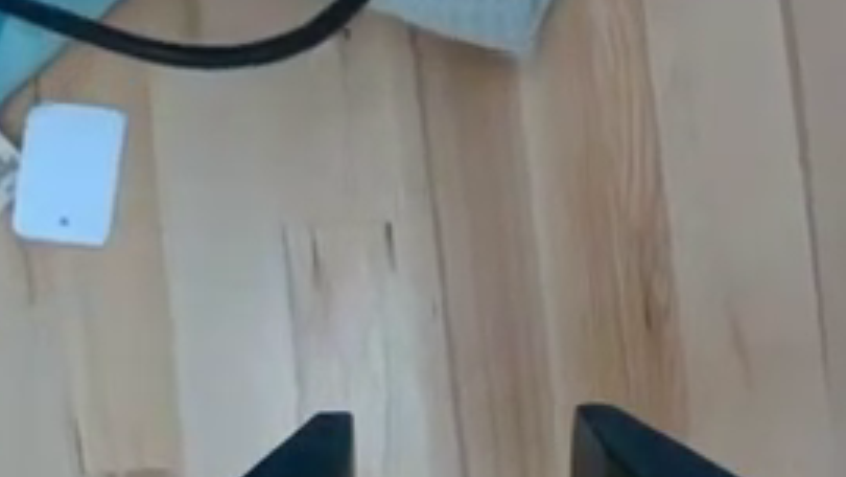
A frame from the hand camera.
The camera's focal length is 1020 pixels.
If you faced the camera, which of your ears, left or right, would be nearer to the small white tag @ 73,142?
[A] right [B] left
A
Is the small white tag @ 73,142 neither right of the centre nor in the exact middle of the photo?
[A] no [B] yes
B
